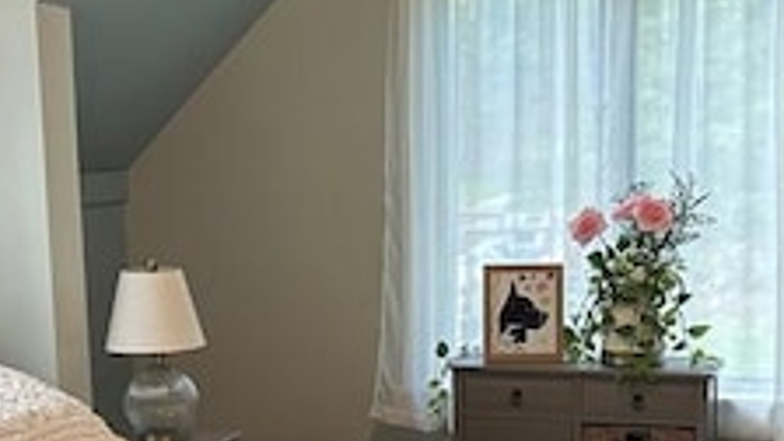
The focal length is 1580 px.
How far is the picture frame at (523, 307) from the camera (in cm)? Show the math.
Endpoints: (523, 263), (523, 364)
Actual size ~ 30.4 cm
Size in the image = 364 - 263 = 101 px
Depth = focal length * actual size / size in the image = 1580 * 30.4 / 101 = 475.6 cm
